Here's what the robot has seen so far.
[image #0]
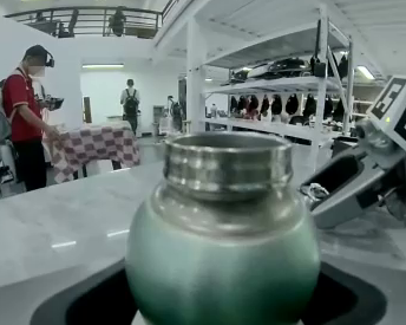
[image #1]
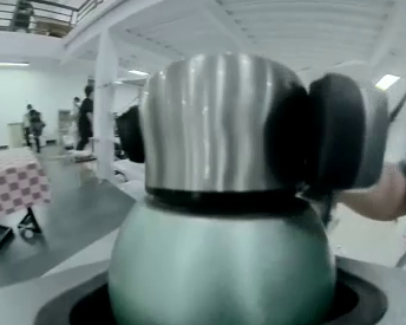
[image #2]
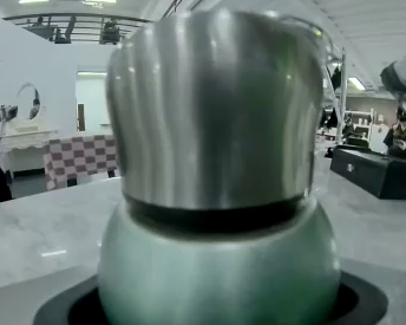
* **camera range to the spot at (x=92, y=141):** 1.40m
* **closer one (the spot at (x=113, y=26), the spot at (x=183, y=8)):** the spot at (x=183, y=8)
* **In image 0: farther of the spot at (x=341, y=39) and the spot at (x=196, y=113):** the spot at (x=196, y=113)
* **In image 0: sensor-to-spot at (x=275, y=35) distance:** 1.34m
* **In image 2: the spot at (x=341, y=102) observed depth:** 1.49m
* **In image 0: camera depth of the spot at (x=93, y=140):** 1.42m
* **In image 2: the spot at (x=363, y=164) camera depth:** 0.35m
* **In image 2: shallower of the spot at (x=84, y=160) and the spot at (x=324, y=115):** the spot at (x=84, y=160)
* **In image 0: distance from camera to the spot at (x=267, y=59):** 2.18m
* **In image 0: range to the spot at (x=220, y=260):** 0.07m
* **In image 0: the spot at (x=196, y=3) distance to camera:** 2.34m
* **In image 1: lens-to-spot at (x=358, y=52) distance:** 1.93m
